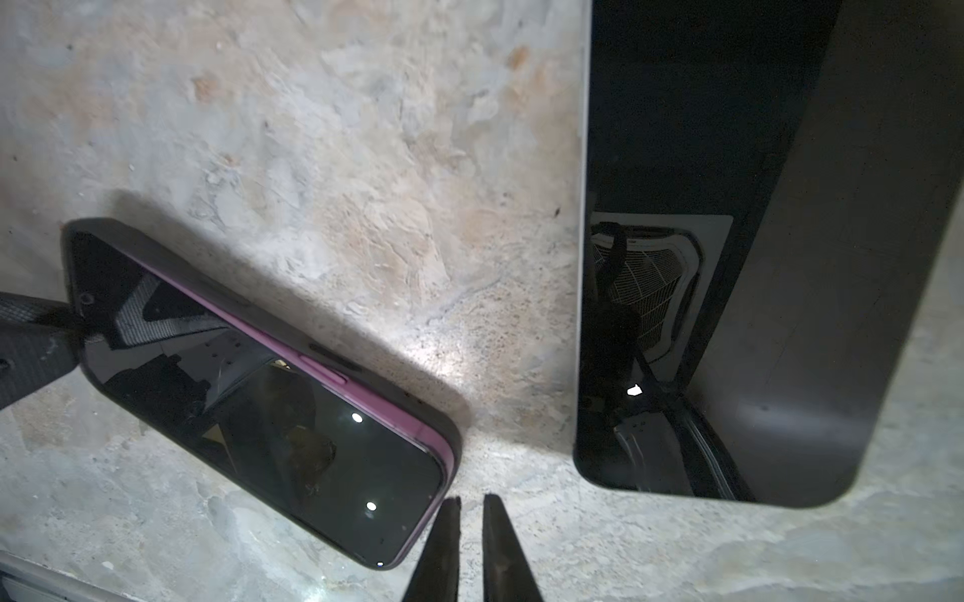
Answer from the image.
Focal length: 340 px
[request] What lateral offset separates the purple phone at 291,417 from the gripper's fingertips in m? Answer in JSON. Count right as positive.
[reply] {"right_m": -0.060}
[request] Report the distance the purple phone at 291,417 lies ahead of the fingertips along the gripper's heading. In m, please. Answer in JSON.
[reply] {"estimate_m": 0.032}
